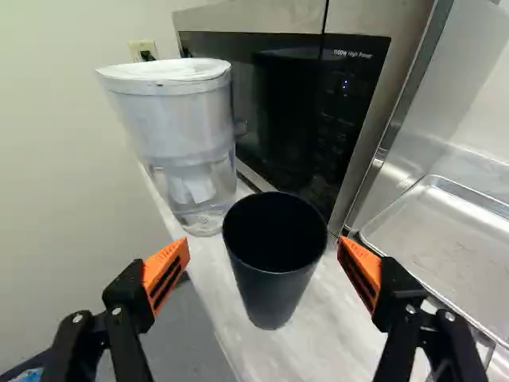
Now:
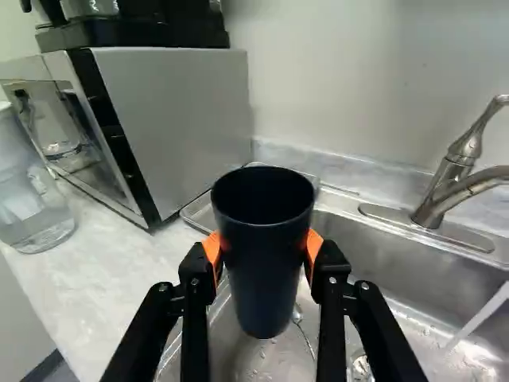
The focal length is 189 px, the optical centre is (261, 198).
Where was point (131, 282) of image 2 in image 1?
[320, 322]
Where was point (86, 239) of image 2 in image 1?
hidden
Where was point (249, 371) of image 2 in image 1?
out of view
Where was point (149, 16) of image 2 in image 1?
out of view
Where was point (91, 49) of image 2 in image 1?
out of view
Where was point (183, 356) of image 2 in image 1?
on the gripper
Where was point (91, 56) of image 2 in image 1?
out of view
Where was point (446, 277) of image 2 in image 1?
out of view
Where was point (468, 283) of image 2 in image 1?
out of view
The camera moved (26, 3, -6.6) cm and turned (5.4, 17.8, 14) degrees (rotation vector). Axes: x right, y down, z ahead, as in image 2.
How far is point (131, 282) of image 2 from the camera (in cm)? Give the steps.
Same point in image 1: (320, 322)
Lens distortion: small
Corrected for the turn = (320, 322) rotated by (-5.4, -17.8, -14) degrees = (291, 328)
Shift in x = 291 − 131 = 160 px
Pixels from centre = 291 − 261 = 30 px
Depth = (focal length × move right − pixels from centre × move ahead) ÷ shift = (189 × 26 − 30 × (-6.6)) ÷ 160 = (4914 − (-198)) ÷ 160 = 5112 ÷ 160 = 31.9 cm
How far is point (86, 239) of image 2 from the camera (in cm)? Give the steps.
Same point in image 1: hidden, so can't triangulate
Depth by eye ≈ 39.0 cm
